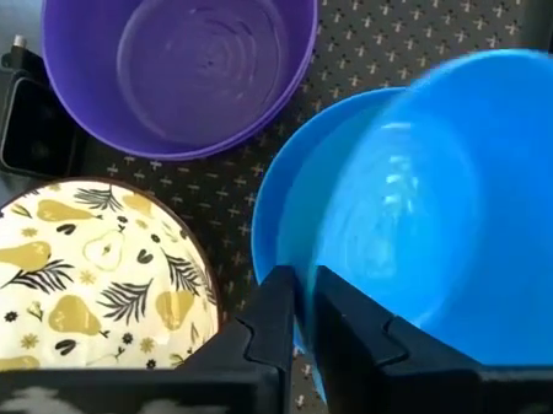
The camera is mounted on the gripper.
Q1. Which lies at a greater distance from the gripper's fingertips, the small black block at (15, 117) or the bright blue mini bowl at (470, 209)?
A1. small black block

Q2. what's the camera-frame offset from the bright blue mini bowl at (470, 209) to the purple bowl at (182, 60) (left/right, up/down, forward/back)? Report lengths in m.
A2. left by 0.123, up by 0.080 and forward by 0.057

